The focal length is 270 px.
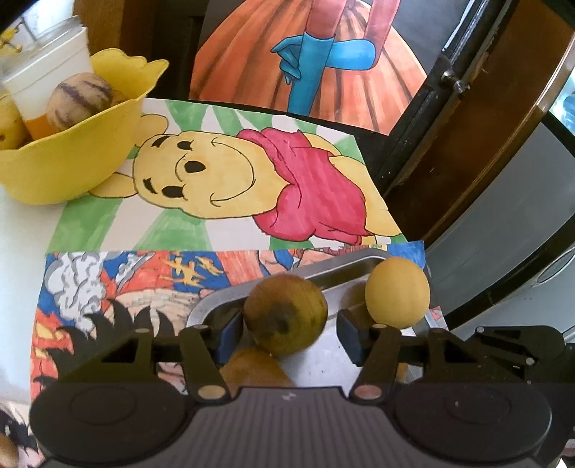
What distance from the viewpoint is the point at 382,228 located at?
305 millimetres

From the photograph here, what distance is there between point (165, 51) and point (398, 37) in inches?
21.13

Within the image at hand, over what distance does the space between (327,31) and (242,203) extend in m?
0.48

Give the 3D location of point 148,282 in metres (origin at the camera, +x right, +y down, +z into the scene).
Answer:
(-0.105, 0.024, 0.179)

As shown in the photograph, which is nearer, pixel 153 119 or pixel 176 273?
pixel 176 273

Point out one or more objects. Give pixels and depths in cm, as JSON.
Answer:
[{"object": "table", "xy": [223, 173], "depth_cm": 27.5}, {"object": "mottled yellow-green fruit", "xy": [286, 313], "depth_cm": 13.3}]

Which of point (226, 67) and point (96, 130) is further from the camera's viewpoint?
point (226, 67)

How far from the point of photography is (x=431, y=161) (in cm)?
74.0

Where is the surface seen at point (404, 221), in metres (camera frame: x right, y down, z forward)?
(0.404, -0.100, 0.873)

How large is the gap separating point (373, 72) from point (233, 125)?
454 millimetres

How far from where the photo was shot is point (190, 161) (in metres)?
0.27

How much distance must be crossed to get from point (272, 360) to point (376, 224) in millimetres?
219

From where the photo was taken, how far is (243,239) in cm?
22.9

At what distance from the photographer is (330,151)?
369mm

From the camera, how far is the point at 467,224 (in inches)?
24.56

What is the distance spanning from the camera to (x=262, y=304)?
0.14m

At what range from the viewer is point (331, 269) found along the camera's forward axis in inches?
8.71
